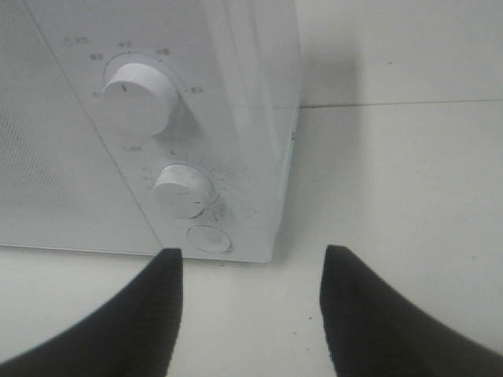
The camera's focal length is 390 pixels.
how far ahead of the gripper tips is the round door button located at (210, 238) along its axis
Use cm.
17.0 cm
is the round door button located at (210, 238) more right than the gripper fingers
no
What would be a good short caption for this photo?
Gripper facing a panel with round knobs
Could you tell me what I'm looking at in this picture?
A grey panel with round white knob-like pieces stands on a pale surface, with two blurry dark gripper fingers in the foreground.
